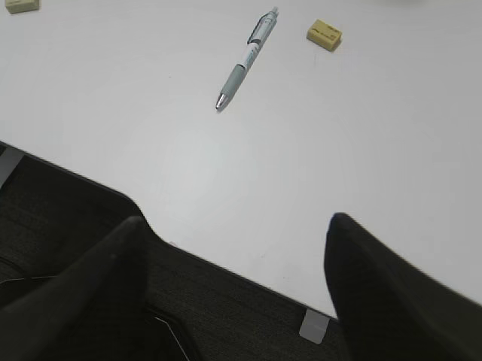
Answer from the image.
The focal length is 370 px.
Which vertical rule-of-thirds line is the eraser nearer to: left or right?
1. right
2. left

1. right

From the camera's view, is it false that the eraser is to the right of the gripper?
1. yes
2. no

2. no

